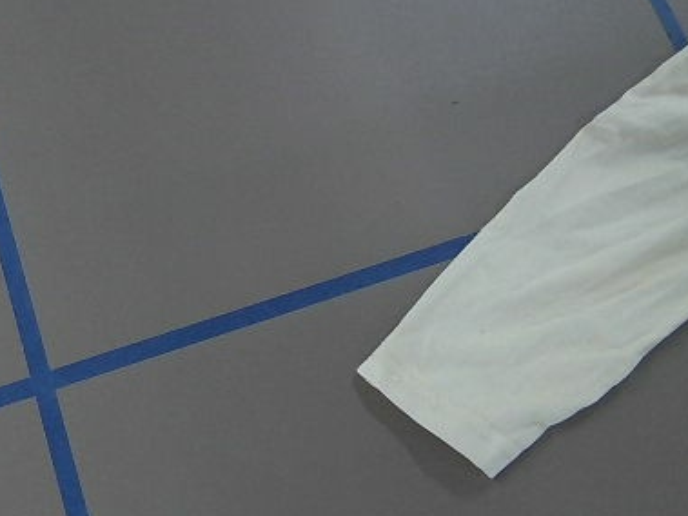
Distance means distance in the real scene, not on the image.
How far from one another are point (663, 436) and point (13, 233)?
35.2 centimetres

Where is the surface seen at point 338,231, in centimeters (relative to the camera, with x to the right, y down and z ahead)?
(-0.3, -1.4, 45.6)

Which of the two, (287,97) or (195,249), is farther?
(287,97)

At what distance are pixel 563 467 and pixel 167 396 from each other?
0.201 meters

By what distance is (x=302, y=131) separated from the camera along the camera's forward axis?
470mm

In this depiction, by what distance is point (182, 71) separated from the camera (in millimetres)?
472

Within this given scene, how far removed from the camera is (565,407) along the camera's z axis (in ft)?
1.427

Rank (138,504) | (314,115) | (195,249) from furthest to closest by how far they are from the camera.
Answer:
(314,115), (195,249), (138,504)

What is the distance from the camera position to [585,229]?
1.537ft

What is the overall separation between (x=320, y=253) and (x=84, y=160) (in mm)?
138

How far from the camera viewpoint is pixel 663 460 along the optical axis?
0.440 metres

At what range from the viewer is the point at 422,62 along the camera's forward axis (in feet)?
1.610

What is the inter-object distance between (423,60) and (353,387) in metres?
0.194

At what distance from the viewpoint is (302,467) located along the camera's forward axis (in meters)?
0.418

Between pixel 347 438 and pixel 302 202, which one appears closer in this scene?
pixel 347 438

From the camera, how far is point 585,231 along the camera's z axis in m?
0.468

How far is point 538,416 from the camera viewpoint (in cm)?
43.1

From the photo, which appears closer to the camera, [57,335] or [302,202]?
[57,335]

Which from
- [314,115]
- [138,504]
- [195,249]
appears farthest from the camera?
[314,115]

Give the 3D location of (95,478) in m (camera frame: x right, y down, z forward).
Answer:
(-0.121, 0.108, 0.404)

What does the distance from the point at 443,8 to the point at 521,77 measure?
6.2 centimetres

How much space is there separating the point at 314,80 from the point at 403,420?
19.5cm

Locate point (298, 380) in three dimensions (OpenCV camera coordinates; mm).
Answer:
(-23, 62, 430)
